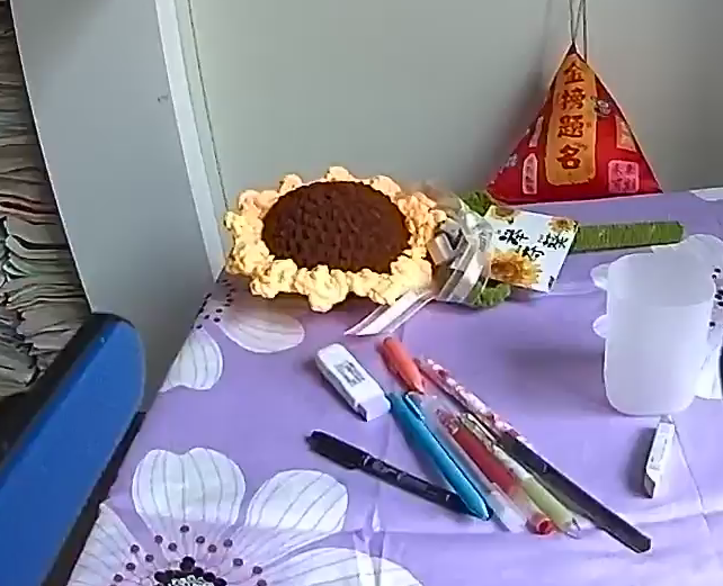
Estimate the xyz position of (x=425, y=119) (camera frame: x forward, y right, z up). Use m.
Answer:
(0.877, 0.082, 0.225)

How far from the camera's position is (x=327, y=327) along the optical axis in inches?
22.95

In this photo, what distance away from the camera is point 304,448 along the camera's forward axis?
1.522ft

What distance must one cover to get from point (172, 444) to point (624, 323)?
31.5 centimetres

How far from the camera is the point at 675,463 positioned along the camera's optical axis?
0.398 metres

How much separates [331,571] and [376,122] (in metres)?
0.640

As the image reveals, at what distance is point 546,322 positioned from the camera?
547 millimetres

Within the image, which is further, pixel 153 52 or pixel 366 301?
pixel 153 52

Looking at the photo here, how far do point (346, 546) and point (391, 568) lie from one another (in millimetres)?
31

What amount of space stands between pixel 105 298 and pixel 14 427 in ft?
3.300

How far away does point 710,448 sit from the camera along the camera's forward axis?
0.402 metres

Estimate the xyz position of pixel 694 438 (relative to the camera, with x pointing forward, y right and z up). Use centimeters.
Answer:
(41.2, 21.1, -10.5)

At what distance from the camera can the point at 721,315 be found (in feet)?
1.680

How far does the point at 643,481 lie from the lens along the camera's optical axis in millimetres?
389

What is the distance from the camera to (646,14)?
768 mm

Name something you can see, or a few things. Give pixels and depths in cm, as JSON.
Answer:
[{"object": "white eraser", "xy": [350, 381], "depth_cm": 49.7}, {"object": "red triangular pouch", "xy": [576, 137], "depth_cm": 73.9}, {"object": "card", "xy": [517, 261], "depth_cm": 58.0}, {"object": "frosted plastic cup", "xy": [652, 334], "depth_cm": 40.1}, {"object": "small white correction tape", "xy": [660, 458], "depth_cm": 38.8}, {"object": "crocheted sunflower", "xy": [337, 233], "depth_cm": 58.0}]

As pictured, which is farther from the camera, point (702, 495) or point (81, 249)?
point (81, 249)

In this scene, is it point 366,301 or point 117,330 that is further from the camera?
point 366,301
